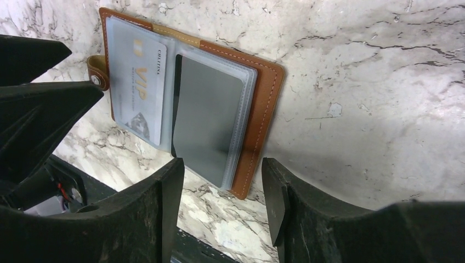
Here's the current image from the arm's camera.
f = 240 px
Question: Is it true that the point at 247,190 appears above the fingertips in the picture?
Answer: no

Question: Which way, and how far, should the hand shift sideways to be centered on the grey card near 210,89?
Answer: left 0.8 cm

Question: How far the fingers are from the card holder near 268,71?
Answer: about 6.1 cm

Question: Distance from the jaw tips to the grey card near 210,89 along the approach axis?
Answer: about 3.6 cm

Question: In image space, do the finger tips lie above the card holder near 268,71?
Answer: no

